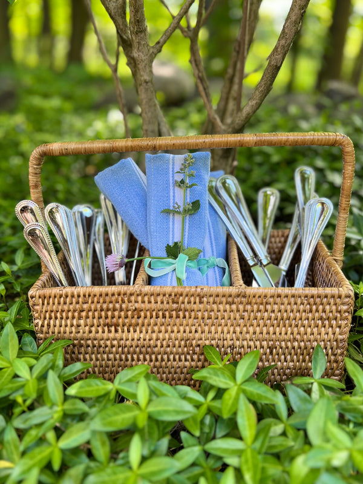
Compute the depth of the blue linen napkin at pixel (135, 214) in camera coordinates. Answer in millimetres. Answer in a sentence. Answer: The blue linen napkin at pixel (135, 214) is at a depth of 552 mm.
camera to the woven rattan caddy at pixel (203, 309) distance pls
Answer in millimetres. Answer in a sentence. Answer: From the viewpoint of this photo, the woven rattan caddy at pixel (203, 309) is 483 mm away.
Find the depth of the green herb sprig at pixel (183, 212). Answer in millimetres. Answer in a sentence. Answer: From the lens, the green herb sprig at pixel (183, 212) is about 521 mm away.
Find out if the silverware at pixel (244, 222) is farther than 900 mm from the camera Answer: No.
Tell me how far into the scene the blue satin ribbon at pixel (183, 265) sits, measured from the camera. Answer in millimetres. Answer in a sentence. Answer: By my estimate, the blue satin ribbon at pixel (183, 265) is 507 mm from the camera.
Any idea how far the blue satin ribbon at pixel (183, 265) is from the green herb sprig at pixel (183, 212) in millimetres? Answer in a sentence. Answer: Between the blue satin ribbon at pixel (183, 265) and the green herb sprig at pixel (183, 212), the distance is 46 mm.
